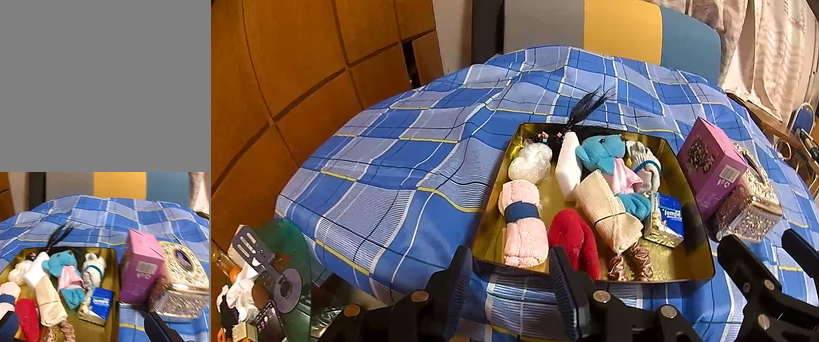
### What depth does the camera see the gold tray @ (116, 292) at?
11.4 inches

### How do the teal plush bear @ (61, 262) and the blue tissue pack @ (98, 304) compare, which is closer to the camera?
the blue tissue pack

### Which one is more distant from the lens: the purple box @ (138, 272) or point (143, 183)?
point (143, 183)

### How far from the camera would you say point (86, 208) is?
30.3 inches

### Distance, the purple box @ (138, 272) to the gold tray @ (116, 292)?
2.4 inches

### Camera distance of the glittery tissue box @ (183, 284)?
9.1 inches

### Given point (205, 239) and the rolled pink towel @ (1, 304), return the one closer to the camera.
the rolled pink towel @ (1, 304)

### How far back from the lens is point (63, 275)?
12.4 inches

